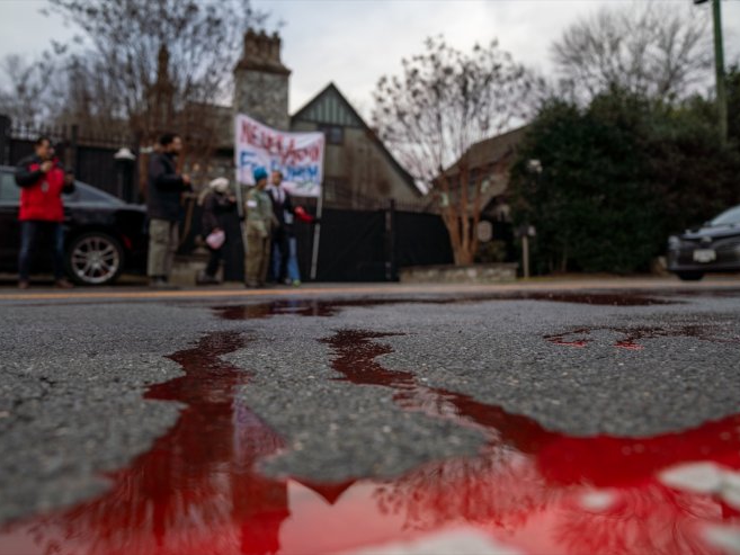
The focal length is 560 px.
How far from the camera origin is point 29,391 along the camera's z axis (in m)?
1.25

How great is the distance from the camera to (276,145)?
1072 centimetres

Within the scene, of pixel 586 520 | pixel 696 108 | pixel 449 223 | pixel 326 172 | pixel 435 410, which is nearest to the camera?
pixel 586 520

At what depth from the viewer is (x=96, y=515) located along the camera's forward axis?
0.70m

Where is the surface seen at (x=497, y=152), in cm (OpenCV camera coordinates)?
(314, -309, 1386)

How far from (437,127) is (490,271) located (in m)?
4.10

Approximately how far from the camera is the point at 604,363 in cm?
164

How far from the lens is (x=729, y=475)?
81 cm

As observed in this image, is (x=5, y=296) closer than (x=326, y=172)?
Yes

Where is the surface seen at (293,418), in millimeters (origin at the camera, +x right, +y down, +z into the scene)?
(-147, 271, 1071)

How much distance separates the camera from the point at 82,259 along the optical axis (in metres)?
7.24

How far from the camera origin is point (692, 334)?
2.32m

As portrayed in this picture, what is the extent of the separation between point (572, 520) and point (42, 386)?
119 cm

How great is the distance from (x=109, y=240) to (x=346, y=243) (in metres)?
5.94

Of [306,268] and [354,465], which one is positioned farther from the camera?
[306,268]

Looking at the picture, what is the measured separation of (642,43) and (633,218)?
16.4m

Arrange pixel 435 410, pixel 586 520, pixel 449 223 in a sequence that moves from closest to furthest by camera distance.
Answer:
pixel 586 520 → pixel 435 410 → pixel 449 223

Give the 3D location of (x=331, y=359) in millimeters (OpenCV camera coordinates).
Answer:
(-123, 264, 1790)

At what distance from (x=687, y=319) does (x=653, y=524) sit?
8.97ft

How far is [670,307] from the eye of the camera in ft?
12.8

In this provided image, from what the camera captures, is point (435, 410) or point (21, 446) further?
point (435, 410)

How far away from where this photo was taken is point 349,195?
44.1ft

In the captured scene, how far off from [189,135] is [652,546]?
38.5ft
